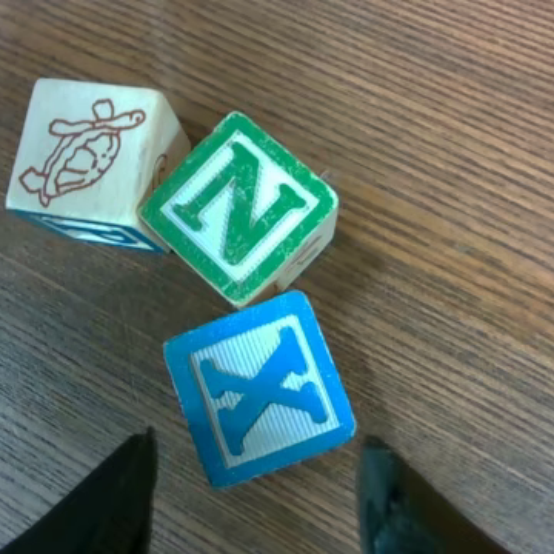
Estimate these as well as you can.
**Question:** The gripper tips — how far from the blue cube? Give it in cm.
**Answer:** 1.5cm

